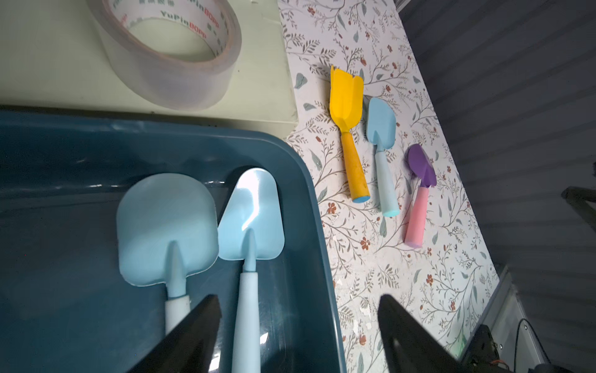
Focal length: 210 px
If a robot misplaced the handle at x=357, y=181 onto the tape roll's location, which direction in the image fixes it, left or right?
right
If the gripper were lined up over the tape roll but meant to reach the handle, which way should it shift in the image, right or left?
right
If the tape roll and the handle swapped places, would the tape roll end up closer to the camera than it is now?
no
